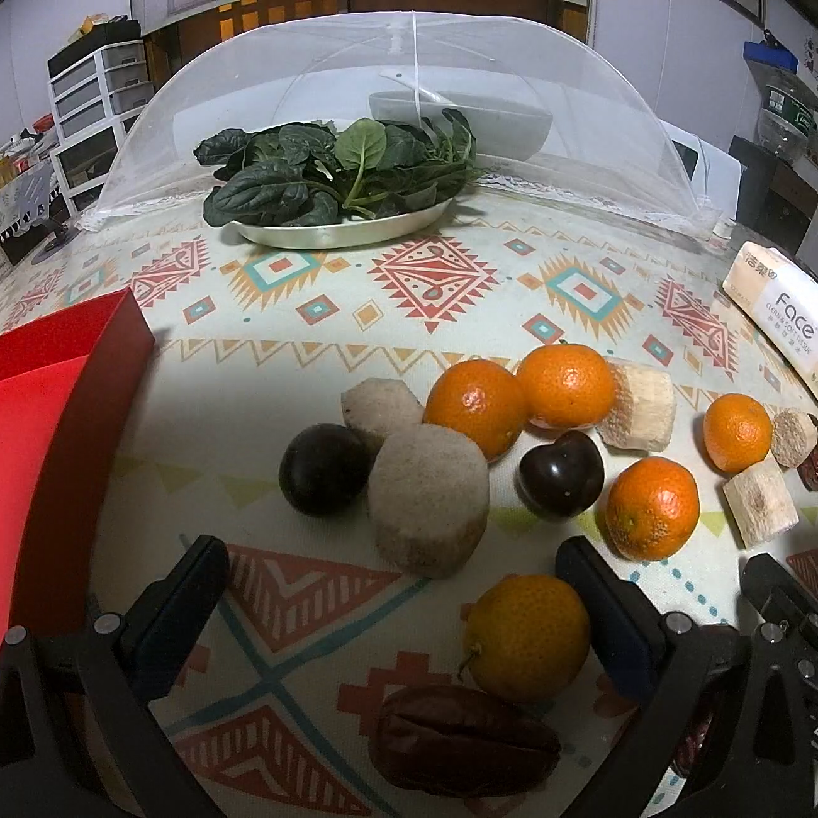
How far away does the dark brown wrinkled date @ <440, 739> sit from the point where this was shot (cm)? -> 6.6 centimetres
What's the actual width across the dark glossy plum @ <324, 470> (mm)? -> 28 millimetres
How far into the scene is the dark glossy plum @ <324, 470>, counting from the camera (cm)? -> 10.8 centimetres
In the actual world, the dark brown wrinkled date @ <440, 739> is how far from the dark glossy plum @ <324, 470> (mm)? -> 78 millimetres
